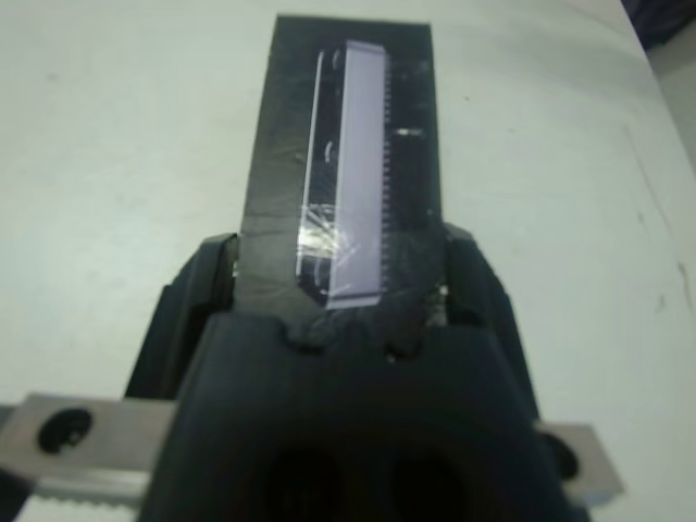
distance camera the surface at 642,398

approximately 139mm

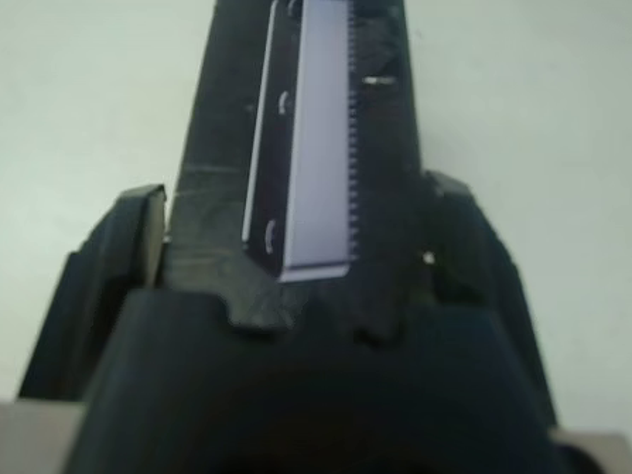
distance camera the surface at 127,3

approximately 198mm

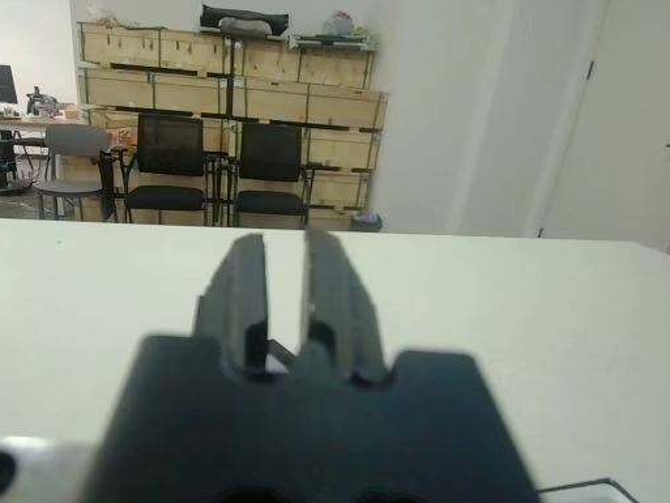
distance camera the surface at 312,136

approximately 2703mm

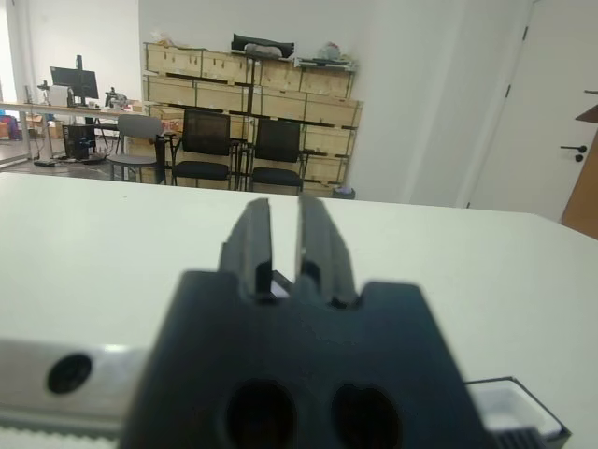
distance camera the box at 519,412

approximately 173mm

